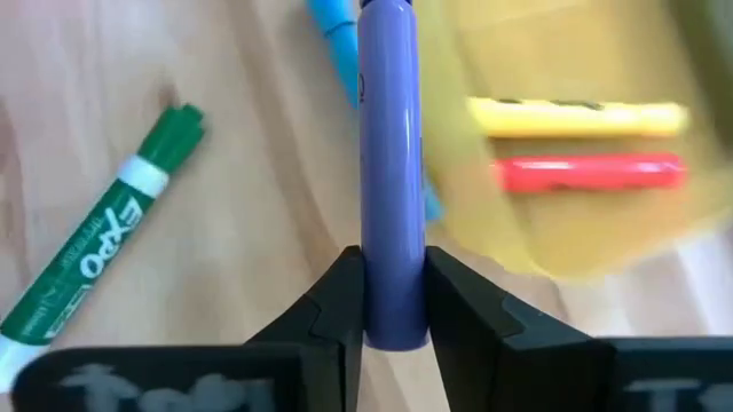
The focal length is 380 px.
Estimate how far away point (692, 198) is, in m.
0.200
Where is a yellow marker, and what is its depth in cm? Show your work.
Pixel: (510, 118)
Opposite edges: (577, 136), (578, 101)
Size in pixels = sqrt((578 - 577)^2 + (136 - 101)^2) = 35 px
Real size: about 1.7 cm
Depth = focal length * real size / size in pixels = 380 * 1.7 / 35 = 18.5 cm
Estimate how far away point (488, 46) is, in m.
0.191
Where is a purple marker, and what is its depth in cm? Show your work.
Pixel: (393, 211)
Opposite edges: (360, 175), (420, 174)
Size in pixels = sqrt((420 - 360)^2 + (175 - 174)^2) = 60 px
Real size: about 1.6 cm
Depth = focal length * real size / size in pixels = 380 * 1.6 / 60 = 10.1 cm
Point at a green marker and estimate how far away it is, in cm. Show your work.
Pixel: (34, 322)
Opposite edges: (75, 232), (110, 259)
Size in pixels = sqrt((110 - 75)^2 + (259 - 232)^2) = 44 px
Real size: about 1.5 cm
Depth = focal length * real size / size in pixels = 380 * 1.5 / 44 = 13.0 cm
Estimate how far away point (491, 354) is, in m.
0.063
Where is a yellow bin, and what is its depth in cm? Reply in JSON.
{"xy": [543, 49], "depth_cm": 19.6}
